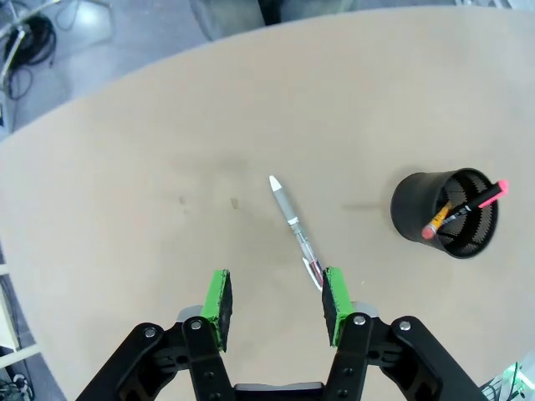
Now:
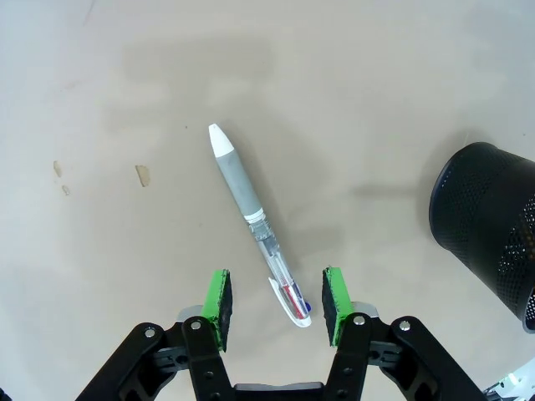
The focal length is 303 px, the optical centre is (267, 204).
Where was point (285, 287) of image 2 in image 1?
[312, 263]
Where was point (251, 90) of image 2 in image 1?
[288, 158]
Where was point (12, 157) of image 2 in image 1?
[149, 192]
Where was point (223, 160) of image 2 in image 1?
[277, 192]
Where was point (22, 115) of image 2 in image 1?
[159, 168]
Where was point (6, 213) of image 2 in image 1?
[136, 227]
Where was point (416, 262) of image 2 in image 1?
[390, 249]
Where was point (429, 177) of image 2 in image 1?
[387, 196]
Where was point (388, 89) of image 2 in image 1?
[355, 152]
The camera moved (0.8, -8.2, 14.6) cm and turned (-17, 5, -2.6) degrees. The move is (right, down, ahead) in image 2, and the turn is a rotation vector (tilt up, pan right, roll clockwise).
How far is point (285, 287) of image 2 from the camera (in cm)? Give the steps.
Match in image 1: (312, 263)
Lens distortion: small
Without the rotation = (312, 263) rotated by (17, -5, 2.6) degrees = (284, 173)
Disparity in y = 173 - 287 = -114 px
Pixels from centre = 173 - 204 = -31 px
Depth = (focal length · move down - pixels from centre · move ahead) / disparity = (303 · (-8.2) - (-31) · 14.6) / (-114) = (-2484.6 - (-452.6)) / (-114) = -2032 / (-114) = 17.8 cm
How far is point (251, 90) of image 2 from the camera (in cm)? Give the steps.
Match in image 1: (288, 158)
Lens distortion: too large to triangulate
Depth ≈ 14.6 cm
